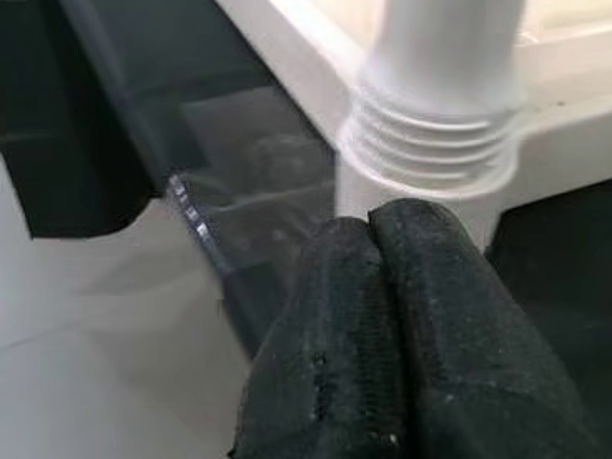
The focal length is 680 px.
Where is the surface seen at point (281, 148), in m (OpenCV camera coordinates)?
(-0.010, -0.034, 0.287)

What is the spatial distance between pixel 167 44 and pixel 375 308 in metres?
0.296

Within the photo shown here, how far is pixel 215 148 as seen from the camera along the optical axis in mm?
283

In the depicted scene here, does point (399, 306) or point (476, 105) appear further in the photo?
point (476, 105)

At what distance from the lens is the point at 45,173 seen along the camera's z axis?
0.877 m

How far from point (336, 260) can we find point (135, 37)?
0.296 meters

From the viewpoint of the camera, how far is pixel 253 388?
2.88 inches

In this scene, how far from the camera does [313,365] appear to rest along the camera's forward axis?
66mm

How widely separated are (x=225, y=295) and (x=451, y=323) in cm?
16.8

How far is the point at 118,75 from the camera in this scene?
1.040 ft

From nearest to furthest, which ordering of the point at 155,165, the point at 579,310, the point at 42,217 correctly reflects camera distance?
the point at 579,310, the point at 155,165, the point at 42,217

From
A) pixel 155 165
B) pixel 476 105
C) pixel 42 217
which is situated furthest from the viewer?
pixel 42 217

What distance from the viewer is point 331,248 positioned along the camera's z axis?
0.081 metres

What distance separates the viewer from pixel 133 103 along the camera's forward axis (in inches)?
11.87

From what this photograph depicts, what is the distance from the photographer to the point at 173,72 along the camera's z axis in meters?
0.321

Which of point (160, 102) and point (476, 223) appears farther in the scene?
point (160, 102)

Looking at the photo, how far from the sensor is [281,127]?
0.298m

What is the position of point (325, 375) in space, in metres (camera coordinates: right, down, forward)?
(0.002, 0.014, 0.065)

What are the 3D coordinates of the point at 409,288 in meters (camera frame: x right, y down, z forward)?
(0.011, 0.006, 0.073)

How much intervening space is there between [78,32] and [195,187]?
0.502 ft

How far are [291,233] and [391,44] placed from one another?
95 mm
